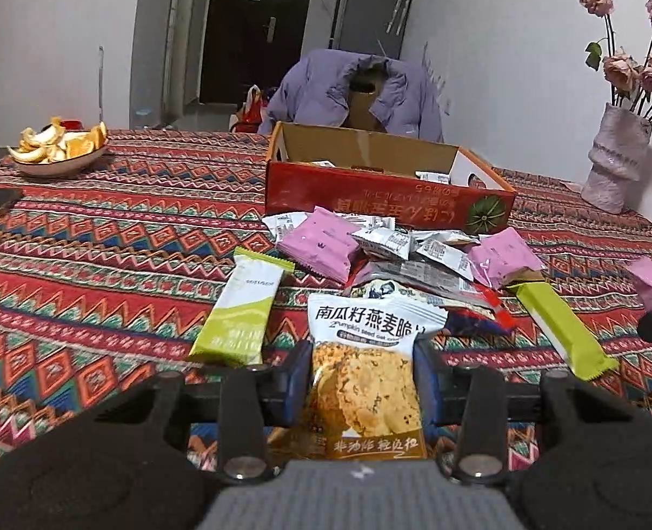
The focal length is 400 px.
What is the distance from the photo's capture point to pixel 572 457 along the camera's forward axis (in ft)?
0.176

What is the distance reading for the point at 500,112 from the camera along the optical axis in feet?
4.766

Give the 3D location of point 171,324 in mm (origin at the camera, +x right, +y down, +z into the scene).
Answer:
(-124, 48, 304)

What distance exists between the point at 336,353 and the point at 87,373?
0.206 meters

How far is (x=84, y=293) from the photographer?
315 mm

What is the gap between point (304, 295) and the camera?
36.3cm

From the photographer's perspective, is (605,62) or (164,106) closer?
(605,62)

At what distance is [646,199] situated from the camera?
2.394 feet

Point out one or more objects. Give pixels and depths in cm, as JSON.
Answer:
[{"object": "table", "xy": [98, 269], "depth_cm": 34.5}, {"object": "open red box", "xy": [384, 193], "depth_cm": 47.8}, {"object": "oat crisp packet", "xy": [368, 366], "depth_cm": 13.6}, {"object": "green bar", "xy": [238, 312], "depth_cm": 29.9}]

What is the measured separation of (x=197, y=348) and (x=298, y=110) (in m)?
1.247

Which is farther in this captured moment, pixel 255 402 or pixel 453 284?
pixel 453 284

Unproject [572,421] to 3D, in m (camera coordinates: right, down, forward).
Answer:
(0.050, 0.033, 0.068)

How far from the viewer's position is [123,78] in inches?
92.73

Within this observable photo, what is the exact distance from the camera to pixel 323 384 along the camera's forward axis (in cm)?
13.3

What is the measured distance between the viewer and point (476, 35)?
1.628 meters

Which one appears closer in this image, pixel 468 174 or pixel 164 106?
pixel 468 174

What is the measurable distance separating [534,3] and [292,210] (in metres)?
1.381
